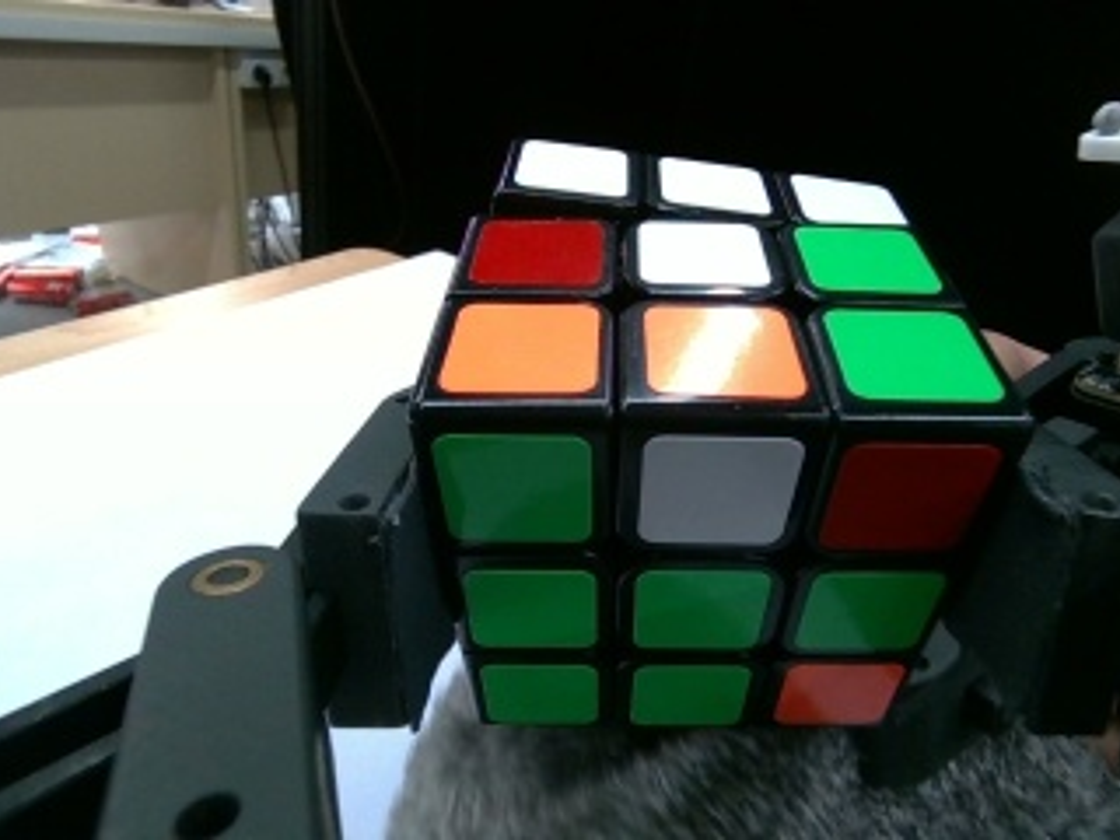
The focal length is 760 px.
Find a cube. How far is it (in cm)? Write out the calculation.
Location: (701, 474)
Opposite edges: (414, 429), (1022, 444)
Size in pixels = √((1022 − 414)² + (444 − 429)²) = 608 px
Actual size ≈ 6.2 cm
Distance from the camera = focal length × actual size / size in pixels = 760 × 6.2 / 608 = 7.8 cm
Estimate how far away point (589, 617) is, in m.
0.095
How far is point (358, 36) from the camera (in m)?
1.290
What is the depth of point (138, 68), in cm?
141.9
